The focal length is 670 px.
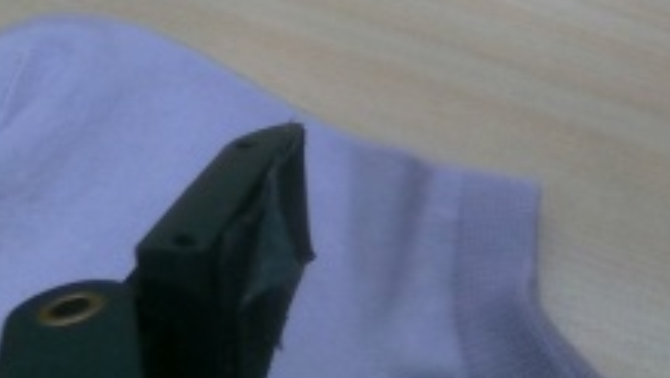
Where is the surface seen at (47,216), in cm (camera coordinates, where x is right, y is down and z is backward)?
(-6.5, 0.6, -16.7)

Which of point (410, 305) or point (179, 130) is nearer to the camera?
point (410, 305)

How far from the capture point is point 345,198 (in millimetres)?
163

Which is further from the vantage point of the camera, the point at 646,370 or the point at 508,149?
the point at 508,149

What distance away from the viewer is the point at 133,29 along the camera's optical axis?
188 millimetres

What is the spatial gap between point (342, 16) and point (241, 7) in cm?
3.0

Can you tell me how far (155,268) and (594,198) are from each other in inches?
4.65

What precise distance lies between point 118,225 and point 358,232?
55 millimetres

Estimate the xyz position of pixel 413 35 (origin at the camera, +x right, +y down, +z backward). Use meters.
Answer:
(0.022, -0.044, -0.186)

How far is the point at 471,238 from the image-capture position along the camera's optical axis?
154mm

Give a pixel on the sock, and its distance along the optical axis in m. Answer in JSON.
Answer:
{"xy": [56, 170], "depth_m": 0.172}

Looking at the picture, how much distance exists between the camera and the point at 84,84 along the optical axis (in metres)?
0.180

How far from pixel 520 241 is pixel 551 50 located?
2.36 inches

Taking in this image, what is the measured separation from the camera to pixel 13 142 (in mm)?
175

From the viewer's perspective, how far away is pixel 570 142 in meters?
0.164

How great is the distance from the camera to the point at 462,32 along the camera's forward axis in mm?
184

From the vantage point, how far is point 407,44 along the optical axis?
0.185 meters

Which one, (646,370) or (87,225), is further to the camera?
(87,225)
